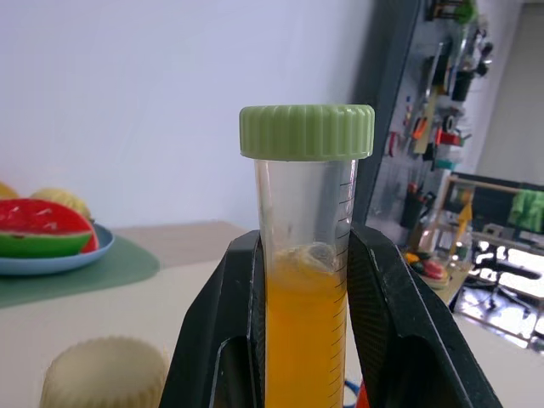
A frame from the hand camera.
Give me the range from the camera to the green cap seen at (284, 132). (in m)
0.073
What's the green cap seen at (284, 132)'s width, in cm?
1.2
